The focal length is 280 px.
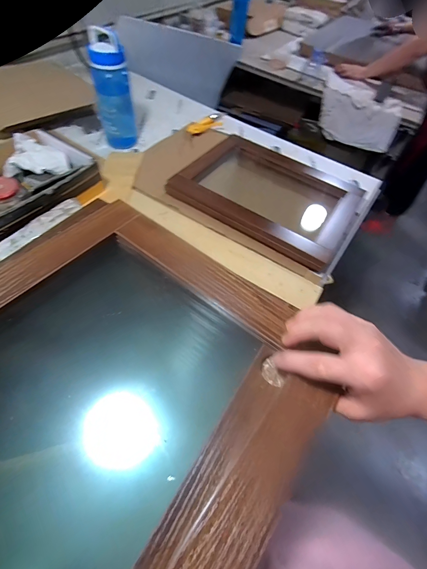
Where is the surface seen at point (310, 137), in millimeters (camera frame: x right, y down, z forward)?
(595, -902, 1729)

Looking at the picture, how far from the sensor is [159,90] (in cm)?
121.0

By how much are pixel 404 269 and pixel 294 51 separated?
1543 mm

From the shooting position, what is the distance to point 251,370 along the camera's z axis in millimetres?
271

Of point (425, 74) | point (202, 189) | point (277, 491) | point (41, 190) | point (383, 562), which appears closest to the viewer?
point (277, 491)

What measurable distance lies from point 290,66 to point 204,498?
1.853 m

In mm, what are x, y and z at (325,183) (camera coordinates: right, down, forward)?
(344, -309, 863)

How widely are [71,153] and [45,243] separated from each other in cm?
52.6

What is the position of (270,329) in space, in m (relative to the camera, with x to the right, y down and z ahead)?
(0.058, 0.046, 0.285)

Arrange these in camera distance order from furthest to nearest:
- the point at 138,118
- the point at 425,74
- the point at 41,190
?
the point at 425,74 → the point at 138,118 → the point at 41,190

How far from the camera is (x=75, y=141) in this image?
941 millimetres

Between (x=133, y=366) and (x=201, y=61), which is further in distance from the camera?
(x=201, y=61)

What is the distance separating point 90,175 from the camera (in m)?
0.720

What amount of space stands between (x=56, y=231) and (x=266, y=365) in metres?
0.304

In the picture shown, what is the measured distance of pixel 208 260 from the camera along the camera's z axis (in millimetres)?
331

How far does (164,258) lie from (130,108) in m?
0.764

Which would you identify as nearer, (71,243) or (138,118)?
(71,243)

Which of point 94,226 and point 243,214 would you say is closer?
point 94,226

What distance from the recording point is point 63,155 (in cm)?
72.9

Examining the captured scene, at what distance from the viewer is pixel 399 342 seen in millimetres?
1794

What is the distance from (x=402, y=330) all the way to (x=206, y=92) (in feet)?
6.088

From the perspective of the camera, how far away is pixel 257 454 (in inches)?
8.84

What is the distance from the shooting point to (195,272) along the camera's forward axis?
0.321 metres
